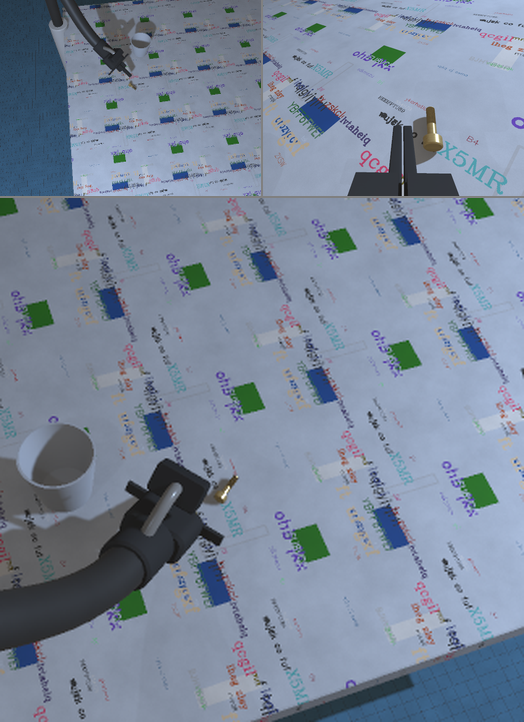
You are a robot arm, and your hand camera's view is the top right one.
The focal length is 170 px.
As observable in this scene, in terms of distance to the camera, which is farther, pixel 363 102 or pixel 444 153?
pixel 363 102

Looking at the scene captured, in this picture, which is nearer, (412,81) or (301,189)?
(301,189)

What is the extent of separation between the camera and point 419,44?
0.253 meters

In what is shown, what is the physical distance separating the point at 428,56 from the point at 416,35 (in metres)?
0.064

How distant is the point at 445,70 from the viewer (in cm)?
20.3

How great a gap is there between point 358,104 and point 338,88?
4.3cm

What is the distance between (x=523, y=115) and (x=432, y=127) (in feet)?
0.257

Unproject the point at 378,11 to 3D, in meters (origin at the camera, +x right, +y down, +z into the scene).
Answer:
(-0.033, -0.187, 0.373)

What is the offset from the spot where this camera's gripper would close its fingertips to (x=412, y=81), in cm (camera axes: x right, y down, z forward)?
(1.6, -4.6, 9.2)

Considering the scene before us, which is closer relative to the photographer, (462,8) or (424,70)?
(424,70)

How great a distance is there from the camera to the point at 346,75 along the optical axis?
0.761ft

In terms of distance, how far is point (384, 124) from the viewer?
16.5 centimetres

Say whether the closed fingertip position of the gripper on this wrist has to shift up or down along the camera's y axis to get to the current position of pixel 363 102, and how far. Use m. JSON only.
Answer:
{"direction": "up", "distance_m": 0.021}

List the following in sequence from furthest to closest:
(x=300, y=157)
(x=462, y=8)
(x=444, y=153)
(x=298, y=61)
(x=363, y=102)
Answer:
(x=462, y=8), (x=298, y=61), (x=363, y=102), (x=300, y=157), (x=444, y=153)

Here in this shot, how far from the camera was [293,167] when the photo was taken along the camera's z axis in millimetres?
151

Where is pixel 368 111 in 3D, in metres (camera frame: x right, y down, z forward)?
(-0.026, 0.014, 0.180)

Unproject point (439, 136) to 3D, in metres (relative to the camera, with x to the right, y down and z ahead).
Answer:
(0.035, 0.029, 0.132)

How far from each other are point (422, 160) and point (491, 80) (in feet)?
0.370

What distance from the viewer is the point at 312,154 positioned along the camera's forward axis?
0.157 meters

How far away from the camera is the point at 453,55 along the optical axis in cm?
21.9

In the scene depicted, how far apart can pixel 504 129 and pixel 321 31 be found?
0.361 meters

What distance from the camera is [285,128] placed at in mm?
185

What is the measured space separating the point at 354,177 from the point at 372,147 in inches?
3.69

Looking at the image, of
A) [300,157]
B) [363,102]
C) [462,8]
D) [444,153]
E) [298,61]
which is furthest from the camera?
[462,8]

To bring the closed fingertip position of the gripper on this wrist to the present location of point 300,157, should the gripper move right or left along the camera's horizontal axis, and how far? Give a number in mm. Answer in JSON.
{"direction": "left", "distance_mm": 90}

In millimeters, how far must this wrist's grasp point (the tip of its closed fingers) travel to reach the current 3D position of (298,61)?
253

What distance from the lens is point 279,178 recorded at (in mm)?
147
